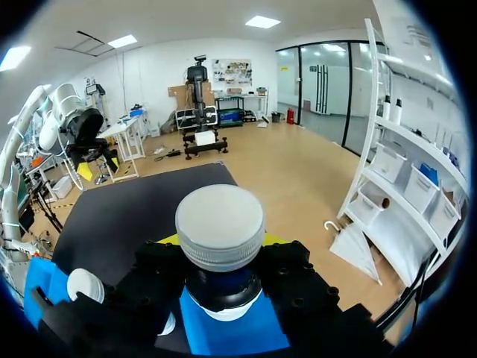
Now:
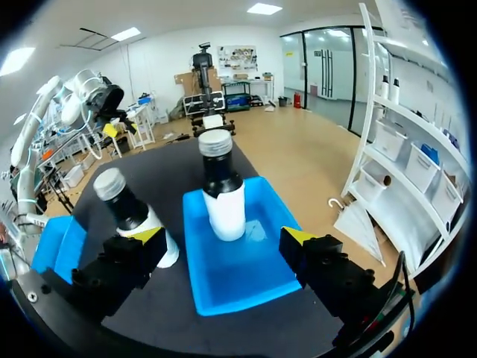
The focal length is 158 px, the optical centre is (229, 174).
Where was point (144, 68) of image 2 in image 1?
[138, 78]
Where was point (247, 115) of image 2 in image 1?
[240, 131]
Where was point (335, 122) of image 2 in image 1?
[328, 139]
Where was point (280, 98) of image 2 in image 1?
[273, 114]
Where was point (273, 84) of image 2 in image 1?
[267, 99]
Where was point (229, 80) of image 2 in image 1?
[223, 94]
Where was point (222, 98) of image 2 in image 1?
[215, 113]
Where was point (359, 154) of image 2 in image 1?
[357, 176]
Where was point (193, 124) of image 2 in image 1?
[184, 139]
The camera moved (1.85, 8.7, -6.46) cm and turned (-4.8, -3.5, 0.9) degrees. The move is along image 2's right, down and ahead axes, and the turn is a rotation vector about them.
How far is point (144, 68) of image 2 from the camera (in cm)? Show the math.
In image 1: (138, 78)
Lens distortion: too large to triangulate
Estimated depth ≈ 291.1 cm
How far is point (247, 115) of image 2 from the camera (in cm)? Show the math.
In image 1: (240, 131)
Lens distortion: small
Without the rotation = (240, 131) rotated by (4.8, 3.5, -0.9) degrees = (249, 116)
Shift in x = 249 - 247 = 2 px, too small to triangulate
Estimated depth ≈ 334.1 cm
